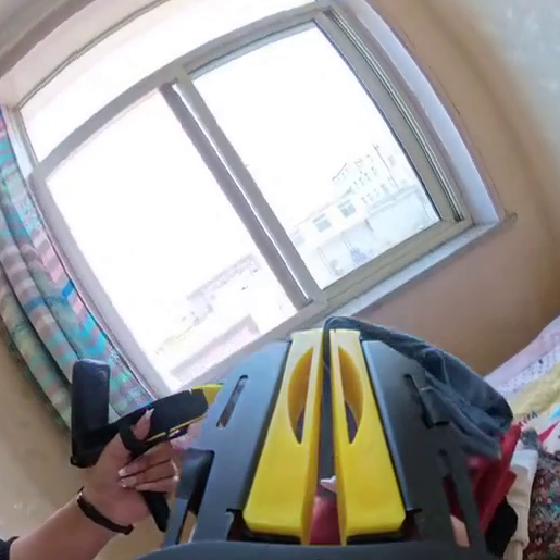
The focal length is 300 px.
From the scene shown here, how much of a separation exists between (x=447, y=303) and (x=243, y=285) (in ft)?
2.737

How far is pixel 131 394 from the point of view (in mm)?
1046

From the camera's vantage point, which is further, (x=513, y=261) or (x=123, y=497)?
(x=513, y=261)

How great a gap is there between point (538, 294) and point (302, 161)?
1244 millimetres

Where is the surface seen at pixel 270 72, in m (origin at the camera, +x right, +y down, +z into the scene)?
(-0.069, -0.927, 1.219)

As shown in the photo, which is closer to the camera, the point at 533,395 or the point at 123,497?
the point at 123,497

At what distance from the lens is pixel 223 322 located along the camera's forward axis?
49.52 inches

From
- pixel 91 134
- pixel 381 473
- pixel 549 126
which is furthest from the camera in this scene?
pixel 91 134

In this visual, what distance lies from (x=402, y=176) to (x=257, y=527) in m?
1.436

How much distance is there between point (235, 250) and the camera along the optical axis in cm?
125.0

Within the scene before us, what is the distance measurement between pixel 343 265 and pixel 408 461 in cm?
126.3

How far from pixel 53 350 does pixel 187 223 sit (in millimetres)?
698

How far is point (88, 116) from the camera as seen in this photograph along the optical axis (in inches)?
44.40

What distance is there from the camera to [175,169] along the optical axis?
1.218 metres

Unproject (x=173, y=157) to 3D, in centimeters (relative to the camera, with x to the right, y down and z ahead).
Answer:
(-44.7, -52.0, 121.4)

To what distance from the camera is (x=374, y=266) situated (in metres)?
1.243

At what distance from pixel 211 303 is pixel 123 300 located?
0.384 m

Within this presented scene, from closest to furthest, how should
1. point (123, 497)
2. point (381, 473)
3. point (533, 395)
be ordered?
point (381, 473) → point (123, 497) → point (533, 395)

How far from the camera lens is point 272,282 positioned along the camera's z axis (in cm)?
126.5

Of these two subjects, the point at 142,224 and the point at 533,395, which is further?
the point at 142,224

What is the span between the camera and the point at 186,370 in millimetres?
1257

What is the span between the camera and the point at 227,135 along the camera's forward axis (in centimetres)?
122.5

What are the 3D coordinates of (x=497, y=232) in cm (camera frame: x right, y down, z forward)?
(89.4, -24.4, 107.5)
